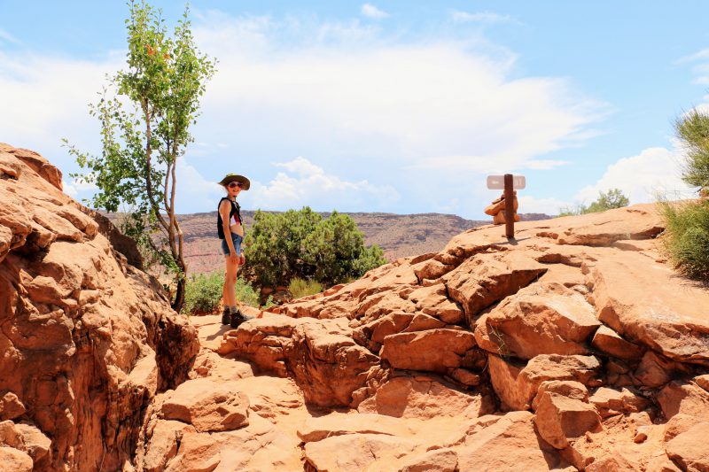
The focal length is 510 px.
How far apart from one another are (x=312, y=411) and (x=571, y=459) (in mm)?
3547

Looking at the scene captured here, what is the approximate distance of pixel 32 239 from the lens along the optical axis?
14.4 feet

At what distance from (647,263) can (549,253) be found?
122cm

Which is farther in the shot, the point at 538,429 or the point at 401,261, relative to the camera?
the point at 401,261

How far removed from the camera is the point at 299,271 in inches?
662

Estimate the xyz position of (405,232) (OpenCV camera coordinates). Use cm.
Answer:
(492, -34, 4906)

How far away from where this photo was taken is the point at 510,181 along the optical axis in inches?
355

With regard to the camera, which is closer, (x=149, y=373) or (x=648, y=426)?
(x=648, y=426)

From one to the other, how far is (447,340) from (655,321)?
2.49 m

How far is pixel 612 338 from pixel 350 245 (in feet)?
38.8

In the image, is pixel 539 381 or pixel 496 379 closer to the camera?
pixel 539 381

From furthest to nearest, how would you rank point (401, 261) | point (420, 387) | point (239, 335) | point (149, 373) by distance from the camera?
1. point (401, 261)
2. point (239, 335)
3. point (420, 387)
4. point (149, 373)

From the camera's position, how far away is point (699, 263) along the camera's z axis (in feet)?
19.7

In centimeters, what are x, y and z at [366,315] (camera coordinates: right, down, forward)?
(19, 124, 788)

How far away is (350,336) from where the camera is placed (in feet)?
24.8

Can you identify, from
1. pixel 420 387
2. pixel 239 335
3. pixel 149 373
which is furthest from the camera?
pixel 239 335

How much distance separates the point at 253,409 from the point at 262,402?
223 millimetres

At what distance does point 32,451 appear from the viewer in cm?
374

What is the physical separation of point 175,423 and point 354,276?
11.2 m

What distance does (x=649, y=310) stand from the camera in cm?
518

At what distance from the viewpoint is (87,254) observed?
5.18 m

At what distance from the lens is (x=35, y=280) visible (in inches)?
167

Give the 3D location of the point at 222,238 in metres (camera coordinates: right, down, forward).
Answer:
(-2.27, 0.05, 8.71)
